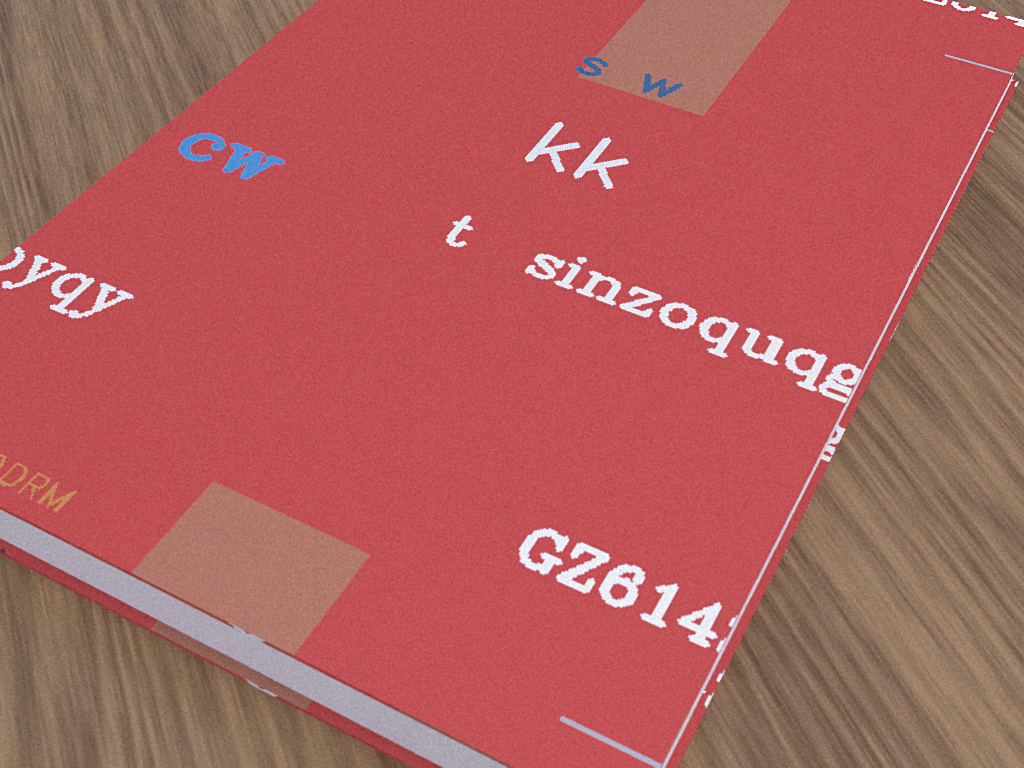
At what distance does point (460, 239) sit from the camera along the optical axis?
0.840 feet

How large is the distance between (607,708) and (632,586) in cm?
2.1

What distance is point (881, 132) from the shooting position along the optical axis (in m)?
0.28

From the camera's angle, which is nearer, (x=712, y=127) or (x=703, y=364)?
(x=703, y=364)

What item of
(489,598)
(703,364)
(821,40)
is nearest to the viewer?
(489,598)

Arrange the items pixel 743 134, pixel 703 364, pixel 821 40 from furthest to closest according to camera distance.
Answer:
pixel 821 40 → pixel 743 134 → pixel 703 364

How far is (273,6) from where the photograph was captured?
343 mm

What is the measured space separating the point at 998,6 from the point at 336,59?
174mm

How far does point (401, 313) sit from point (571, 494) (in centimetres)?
5.1

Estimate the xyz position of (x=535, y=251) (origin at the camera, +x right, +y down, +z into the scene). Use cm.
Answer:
(0.4, -2.5, 25.4)

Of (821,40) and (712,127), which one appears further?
(821,40)

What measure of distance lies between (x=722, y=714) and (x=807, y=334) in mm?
71

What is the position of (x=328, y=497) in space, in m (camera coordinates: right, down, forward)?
(-0.029, 0.018, 0.213)

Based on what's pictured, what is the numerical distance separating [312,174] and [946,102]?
136 mm

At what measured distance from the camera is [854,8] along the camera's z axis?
1.029ft

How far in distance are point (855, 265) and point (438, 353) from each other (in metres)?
0.08

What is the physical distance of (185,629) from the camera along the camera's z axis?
0.21 meters

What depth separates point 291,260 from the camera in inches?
9.90

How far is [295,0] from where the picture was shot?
34.5cm

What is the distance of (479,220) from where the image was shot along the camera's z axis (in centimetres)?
26.0

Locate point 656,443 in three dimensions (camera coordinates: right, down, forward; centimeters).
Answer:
(2.4, 1.0, 22.1)

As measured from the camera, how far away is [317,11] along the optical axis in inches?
12.24
